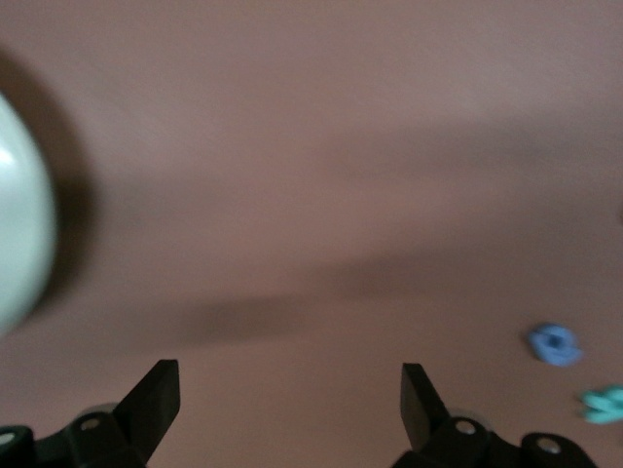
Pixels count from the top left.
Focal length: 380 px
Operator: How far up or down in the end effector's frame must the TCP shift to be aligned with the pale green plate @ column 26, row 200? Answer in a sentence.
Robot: It's 7.9 cm up in the gripper's frame.
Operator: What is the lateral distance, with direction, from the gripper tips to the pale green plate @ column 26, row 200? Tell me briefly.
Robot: Roughly 16.6 cm left.
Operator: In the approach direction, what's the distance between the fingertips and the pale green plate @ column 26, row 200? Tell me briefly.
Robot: Looks like 7.2 cm.
